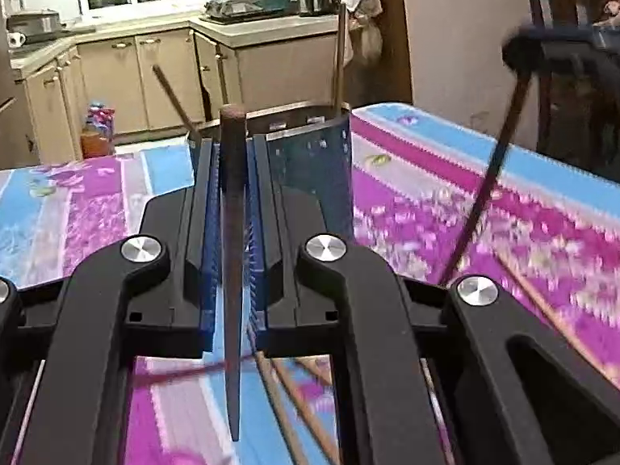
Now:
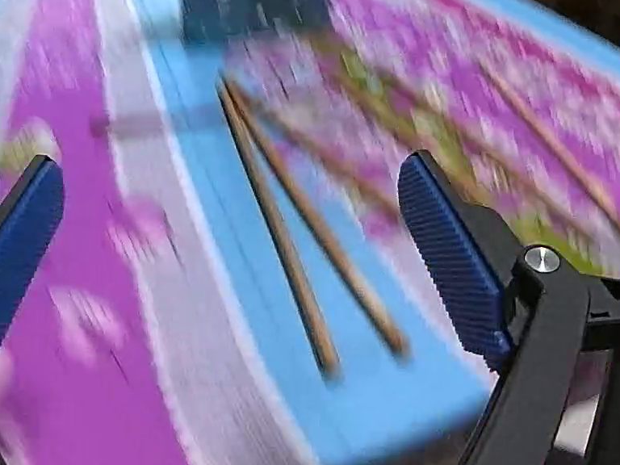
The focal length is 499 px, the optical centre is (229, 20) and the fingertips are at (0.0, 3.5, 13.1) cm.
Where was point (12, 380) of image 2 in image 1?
out of view
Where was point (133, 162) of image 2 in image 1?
[172, 409]
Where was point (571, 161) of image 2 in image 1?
[587, 351]
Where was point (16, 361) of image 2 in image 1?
out of view
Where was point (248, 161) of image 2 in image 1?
[274, 400]
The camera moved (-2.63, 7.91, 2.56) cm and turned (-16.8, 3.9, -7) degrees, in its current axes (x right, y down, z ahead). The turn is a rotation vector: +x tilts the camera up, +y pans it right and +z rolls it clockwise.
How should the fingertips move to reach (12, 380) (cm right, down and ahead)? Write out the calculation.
Match in image 1: out of view, so can't triangulate
Depth by eye: about 14.4 cm
Right of the camera: about -8.5 cm
Down from the camera: about 14.2 cm
From the fingertips = (right, down, depth) - fingertips = (-8.5, 14.2, 14.4) - (0.0, 3.5, 13.1) = (-8.5, 10.7, 1.3) cm
Between the fingers? no
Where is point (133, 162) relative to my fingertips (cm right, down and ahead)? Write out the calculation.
Match in image 1: (172, 409)
Lens distortion: too large to triangulate
Depth by eye: about 28.5 cm
Right of the camera: about -5.7 cm
Down from the camera: about 8.5 cm
From the fingertips = (right, down, depth) - fingertips = (-5.7, 8.5, 28.5) - (0.0, 3.5, 13.1) = (-5.7, 5.0, 15.4) cm
Between the fingers? no
